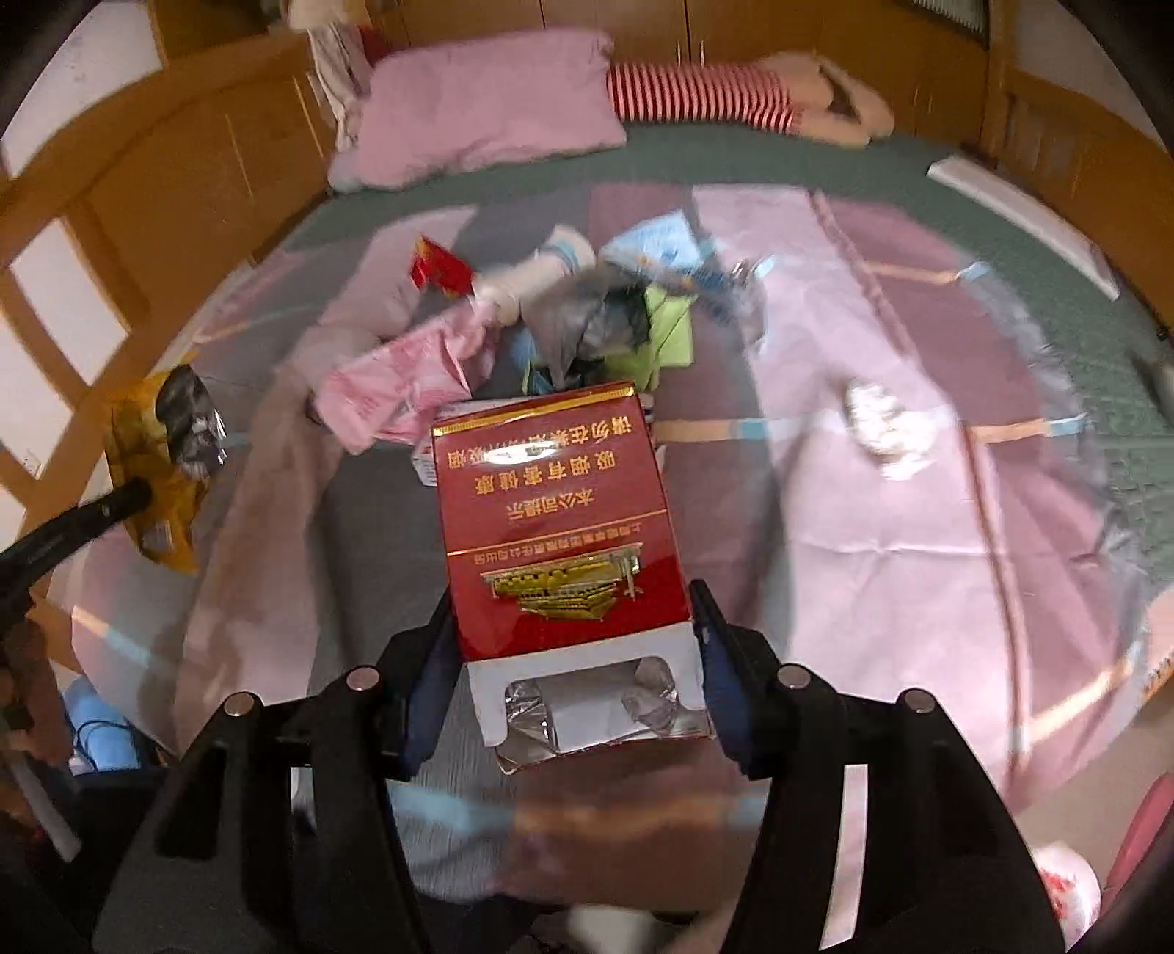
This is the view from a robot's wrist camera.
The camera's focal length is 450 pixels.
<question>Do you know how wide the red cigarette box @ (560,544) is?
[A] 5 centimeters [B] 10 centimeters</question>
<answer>A</answer>
